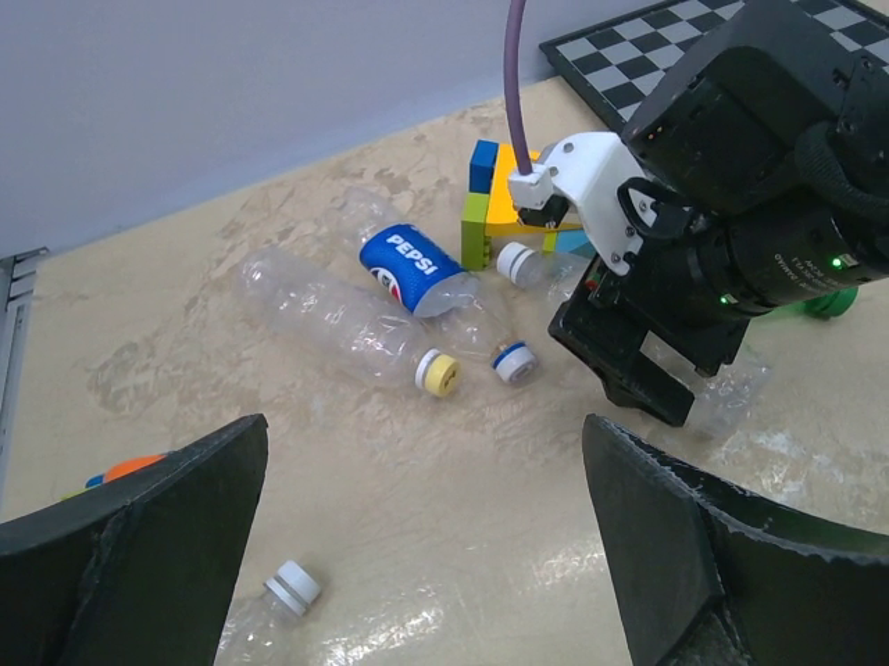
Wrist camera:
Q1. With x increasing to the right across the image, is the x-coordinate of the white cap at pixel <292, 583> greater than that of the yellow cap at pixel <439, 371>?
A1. no

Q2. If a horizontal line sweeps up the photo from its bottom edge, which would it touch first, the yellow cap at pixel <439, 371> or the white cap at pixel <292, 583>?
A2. the white cap

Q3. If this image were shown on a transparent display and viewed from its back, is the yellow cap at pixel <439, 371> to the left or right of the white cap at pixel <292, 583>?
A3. left

